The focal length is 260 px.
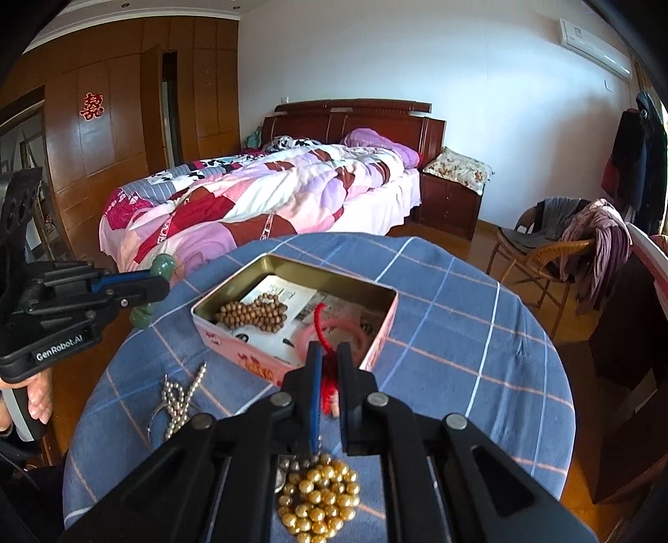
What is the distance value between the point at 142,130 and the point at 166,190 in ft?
6.285

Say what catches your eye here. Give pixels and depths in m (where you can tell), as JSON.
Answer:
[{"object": "green bangle", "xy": [162, 265]}, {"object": "tin box", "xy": [233, 292], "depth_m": 0.320}, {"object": "red knotted cord", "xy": [328, 381]}]

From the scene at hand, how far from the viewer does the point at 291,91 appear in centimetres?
231.9

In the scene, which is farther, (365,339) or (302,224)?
(302,224)

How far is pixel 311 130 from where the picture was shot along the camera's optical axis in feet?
7.467

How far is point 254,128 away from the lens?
2842 mm

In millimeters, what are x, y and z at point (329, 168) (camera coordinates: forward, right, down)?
(993, 15, -485)

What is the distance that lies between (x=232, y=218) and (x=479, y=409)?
2.681ft

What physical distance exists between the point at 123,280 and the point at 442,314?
344 mm

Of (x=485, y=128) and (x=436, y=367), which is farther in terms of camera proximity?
(x=485, y=128)

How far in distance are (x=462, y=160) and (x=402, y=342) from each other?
2.006m

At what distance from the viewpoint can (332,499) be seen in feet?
0.440

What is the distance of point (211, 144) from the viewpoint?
273.3cm

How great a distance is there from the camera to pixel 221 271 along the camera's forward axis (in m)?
0.389

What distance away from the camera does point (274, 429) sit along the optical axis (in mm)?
63

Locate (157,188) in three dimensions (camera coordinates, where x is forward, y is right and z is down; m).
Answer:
(1.037, -0.865, -0.495)

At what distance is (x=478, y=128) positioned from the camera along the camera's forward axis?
62.05 inches

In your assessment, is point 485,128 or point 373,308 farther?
point 485,128
